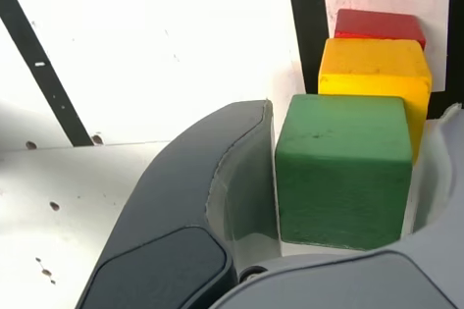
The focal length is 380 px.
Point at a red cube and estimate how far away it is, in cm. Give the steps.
Pixel: (380, 24)
Endpoints: (337, 21), (424, 33)
Size in pixels = √((424 − 337)² + (33 − 21)²) = 88 px
Physical size ≈ 4.1 cm
Depth = focal length × physical size / size in pixels = 380 × 4.1 / 88 = 17.7 cm
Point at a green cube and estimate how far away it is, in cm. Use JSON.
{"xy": [344, 170], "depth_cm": 11.3}
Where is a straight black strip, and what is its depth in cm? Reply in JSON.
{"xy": [25, 42], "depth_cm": 25.5}
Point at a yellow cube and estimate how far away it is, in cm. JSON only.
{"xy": [373, 71], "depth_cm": 13.9}
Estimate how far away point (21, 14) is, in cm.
24.4
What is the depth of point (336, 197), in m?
0.118
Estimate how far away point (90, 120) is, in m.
0.281
